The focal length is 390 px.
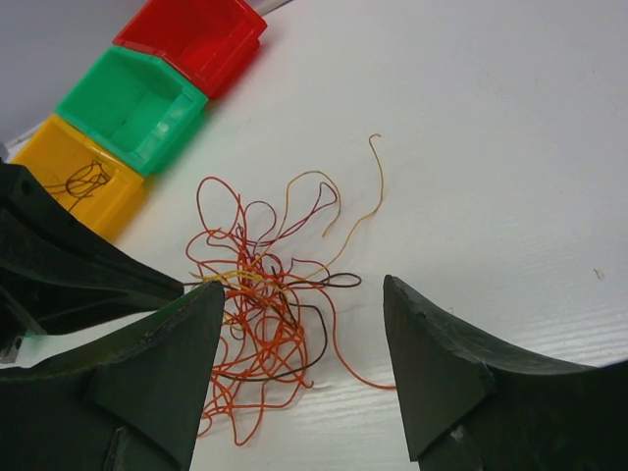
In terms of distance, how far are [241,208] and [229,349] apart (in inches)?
5.45

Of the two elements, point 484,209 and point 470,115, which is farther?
point 470,115

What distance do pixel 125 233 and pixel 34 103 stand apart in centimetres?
43.0

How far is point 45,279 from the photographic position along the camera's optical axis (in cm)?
18.7

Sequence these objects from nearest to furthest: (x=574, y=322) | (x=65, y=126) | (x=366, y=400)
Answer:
(x=574, y=322)
(x=366, y=400)
(x=65, y=126)

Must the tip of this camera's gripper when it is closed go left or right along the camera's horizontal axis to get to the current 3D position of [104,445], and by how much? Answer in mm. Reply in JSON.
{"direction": "left", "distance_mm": 32}

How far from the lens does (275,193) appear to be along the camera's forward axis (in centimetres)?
38.3

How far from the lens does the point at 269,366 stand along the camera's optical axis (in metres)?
0.305

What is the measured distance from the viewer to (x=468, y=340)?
0.280 feet

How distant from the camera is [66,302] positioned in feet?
0.726

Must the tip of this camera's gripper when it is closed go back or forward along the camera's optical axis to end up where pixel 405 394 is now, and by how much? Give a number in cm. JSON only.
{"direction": "back", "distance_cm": 3.5}

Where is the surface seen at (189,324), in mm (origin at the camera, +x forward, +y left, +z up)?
(109, 36, -24)

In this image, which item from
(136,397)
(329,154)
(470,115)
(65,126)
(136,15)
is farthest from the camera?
(136,15)

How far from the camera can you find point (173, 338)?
0.097 meters

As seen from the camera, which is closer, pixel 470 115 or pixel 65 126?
pixel 470 115

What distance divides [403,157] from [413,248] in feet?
0.290

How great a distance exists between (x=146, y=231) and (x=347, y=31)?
32.6 centimetres

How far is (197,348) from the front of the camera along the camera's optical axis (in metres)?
0.116

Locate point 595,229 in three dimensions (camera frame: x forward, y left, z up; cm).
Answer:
(25.1, -18.3, 0.6)

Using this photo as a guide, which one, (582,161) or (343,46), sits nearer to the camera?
(582,161)

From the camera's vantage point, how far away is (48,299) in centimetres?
21.4

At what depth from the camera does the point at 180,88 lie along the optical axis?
1.502 ft

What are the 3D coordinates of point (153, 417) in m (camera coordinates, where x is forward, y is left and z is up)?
(0.085, 0.036, -0.040)

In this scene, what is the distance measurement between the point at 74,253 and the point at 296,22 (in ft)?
1.391

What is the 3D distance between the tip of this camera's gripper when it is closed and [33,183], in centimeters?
14.6

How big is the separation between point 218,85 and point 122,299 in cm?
31.8

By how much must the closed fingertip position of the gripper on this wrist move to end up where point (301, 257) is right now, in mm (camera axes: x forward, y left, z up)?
(189, 7, 3)
